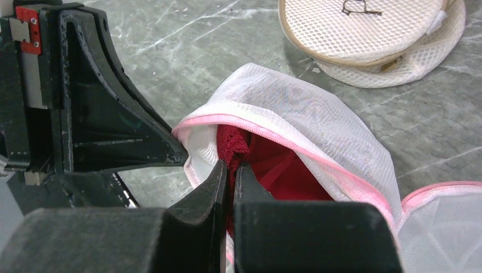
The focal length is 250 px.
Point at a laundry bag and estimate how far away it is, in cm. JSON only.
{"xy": [377, 42], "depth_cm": 23.4}
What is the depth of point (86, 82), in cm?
14.3
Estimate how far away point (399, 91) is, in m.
0.255
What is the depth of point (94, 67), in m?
0.135
